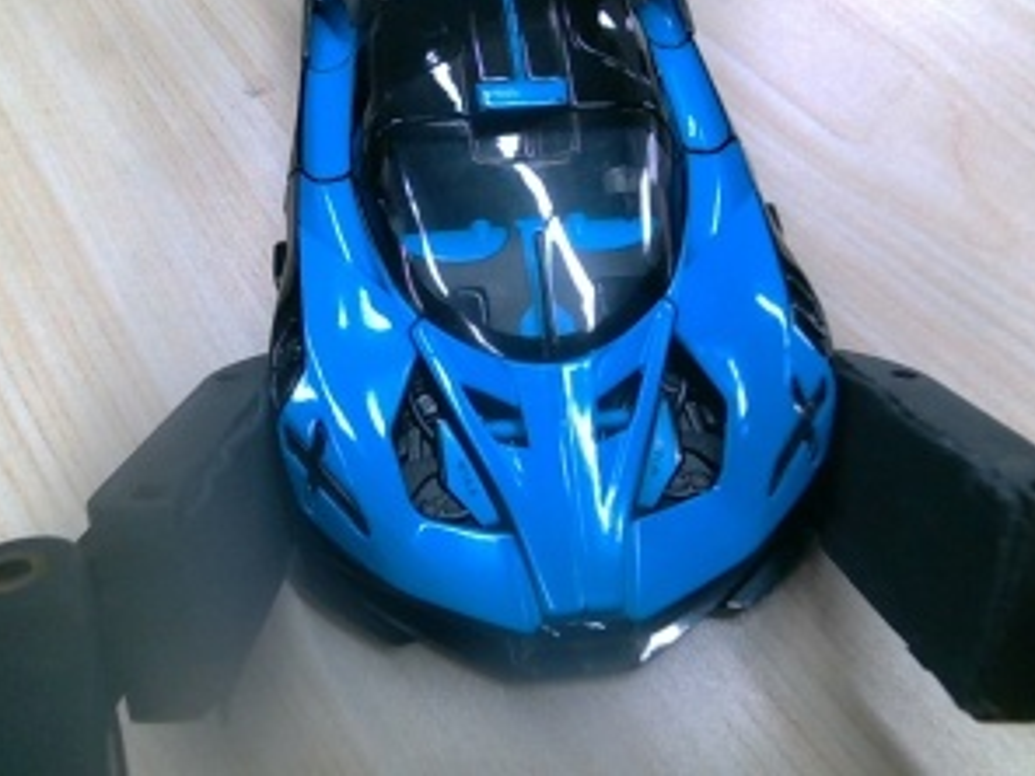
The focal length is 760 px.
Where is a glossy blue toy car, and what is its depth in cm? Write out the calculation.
Position in the image: (547, 351)
Edge pixels: (281, 302), (816, 302)
Apparent size = 816 - 281 = 535 px
Physical size ≈ 6.0 cm
Depth = focal length * physical size / apparent size = 760 * 6.0 / 535 = 8.5 cm
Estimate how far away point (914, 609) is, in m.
0.072
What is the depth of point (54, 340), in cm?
11.9
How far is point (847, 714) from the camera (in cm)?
9.1
